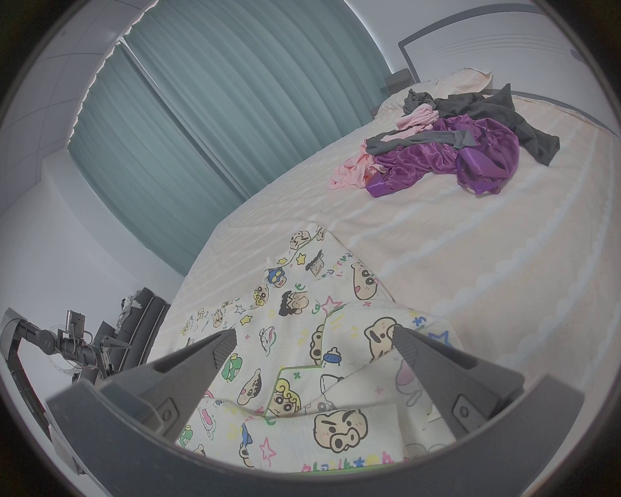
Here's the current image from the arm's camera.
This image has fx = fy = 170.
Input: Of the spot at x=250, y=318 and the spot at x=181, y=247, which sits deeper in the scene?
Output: the spot at x=181, y=247
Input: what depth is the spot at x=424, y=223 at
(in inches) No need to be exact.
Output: around 8 inches
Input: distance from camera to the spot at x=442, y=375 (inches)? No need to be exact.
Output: around 2 inches
